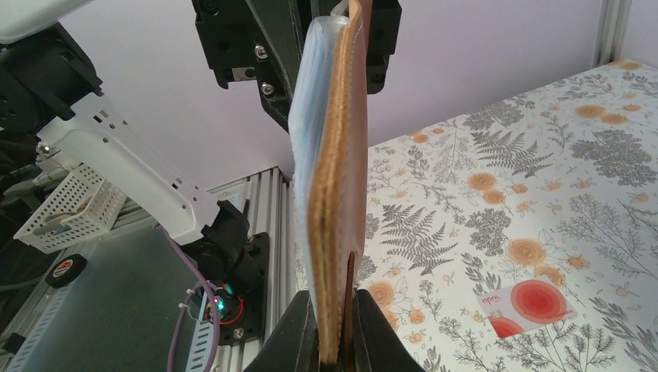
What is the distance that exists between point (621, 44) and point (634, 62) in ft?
0.156

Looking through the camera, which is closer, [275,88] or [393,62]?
[275,88]

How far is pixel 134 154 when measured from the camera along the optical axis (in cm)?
36.6

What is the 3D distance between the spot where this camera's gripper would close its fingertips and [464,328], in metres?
0.346

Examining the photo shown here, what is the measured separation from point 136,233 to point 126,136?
19.53 inches

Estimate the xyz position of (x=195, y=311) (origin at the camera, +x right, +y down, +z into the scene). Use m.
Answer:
(-0.215, 0.196, 0.526)

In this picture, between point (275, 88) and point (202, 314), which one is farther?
point (202, 314)

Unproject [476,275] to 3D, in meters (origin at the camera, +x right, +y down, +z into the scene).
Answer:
(0.185, 0.110, 0.421)

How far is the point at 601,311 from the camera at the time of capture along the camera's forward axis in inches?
13.61

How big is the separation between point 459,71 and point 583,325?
50.2cm

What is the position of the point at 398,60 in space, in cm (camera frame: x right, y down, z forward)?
(13.2, -24.9, 64.4)

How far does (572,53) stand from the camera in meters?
0.668

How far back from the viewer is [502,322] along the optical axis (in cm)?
37.0

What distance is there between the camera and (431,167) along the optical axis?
600mm

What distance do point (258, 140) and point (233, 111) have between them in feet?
0.275

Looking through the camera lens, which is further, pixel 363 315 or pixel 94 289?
pixel 94 289

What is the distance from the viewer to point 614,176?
458 mm

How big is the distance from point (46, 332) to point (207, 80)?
22.16 inches

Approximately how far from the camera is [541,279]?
390 millimetres

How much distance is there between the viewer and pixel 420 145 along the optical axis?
0.656m

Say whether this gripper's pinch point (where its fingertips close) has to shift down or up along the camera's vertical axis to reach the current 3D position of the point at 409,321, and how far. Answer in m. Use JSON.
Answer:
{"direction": "down", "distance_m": 0.129}

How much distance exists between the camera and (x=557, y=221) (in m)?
0.438

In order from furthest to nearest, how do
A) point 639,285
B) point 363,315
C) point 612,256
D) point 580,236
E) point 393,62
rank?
1. point 393,62
2. point 580,236
3. point 612,256
4. point 639,285
5. point 363,315

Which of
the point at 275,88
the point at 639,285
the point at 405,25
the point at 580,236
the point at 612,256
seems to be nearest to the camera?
the point at 275,88

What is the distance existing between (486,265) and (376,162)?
0.998 feet

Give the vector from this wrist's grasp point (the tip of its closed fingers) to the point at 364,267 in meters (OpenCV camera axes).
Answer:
(0.048, 0.081, 0.391)

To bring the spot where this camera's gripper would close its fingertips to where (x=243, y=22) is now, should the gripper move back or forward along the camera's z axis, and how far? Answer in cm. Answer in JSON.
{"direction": "forward", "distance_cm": 6.1}
